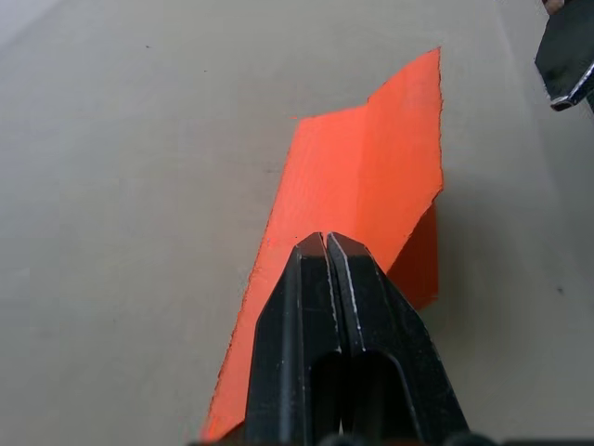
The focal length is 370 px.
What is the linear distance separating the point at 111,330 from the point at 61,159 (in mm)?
77

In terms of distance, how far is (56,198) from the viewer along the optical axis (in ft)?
0.452

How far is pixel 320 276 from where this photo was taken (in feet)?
0.232

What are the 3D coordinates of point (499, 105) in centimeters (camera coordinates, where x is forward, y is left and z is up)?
(22.6, -12.6, 7.3)

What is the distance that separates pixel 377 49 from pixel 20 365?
245mm

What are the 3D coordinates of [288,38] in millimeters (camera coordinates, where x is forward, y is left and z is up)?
(227, 6, 114)

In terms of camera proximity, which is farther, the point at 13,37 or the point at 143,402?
the point at 13,37

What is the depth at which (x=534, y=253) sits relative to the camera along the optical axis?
0.539 feet

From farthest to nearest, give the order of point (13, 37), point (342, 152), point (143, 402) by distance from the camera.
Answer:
point (13, 37) > point (342, 152) > point (143, 402)

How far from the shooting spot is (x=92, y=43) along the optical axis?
0.191 metres

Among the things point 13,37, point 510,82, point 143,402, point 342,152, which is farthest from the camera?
point 510,82

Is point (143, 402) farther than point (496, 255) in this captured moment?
No

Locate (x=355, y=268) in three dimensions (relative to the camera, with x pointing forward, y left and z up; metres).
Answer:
(0.072, -0.011, -0.009)

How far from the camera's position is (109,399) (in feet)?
0.345

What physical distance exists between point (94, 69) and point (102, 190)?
7.6 centimetres

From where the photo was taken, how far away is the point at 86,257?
5.04 inches

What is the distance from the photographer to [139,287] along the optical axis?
126mm

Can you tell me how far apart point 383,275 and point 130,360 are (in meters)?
0.086

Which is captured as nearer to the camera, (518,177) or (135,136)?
(135,136)

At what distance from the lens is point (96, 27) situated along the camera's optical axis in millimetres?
199

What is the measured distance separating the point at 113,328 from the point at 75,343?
0.037 ft

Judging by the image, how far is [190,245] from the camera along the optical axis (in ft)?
0.457
